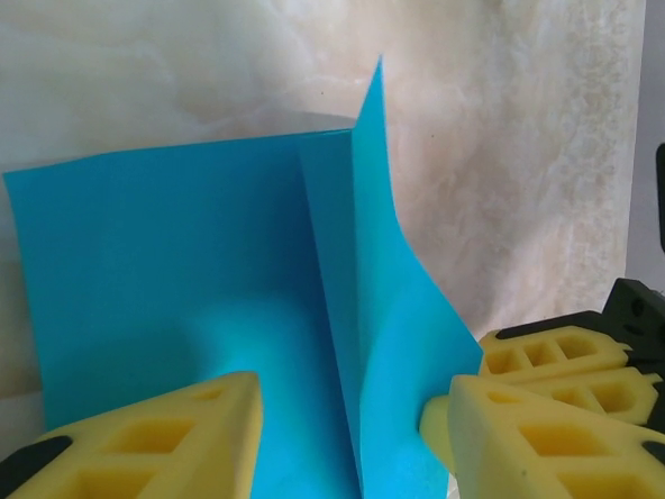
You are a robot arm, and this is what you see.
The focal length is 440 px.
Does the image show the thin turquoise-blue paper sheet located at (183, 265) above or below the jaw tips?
In the image, the thin turquoise-blue paper sheet located at (183, 265) is above the jaw tips.
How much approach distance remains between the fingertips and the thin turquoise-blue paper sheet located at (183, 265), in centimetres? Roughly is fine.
Estimated 1 cm.
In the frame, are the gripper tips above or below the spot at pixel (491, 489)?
In the frame, the gripper tips are above the spot at pixel (491, 489).
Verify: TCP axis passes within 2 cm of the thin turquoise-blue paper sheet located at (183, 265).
No.
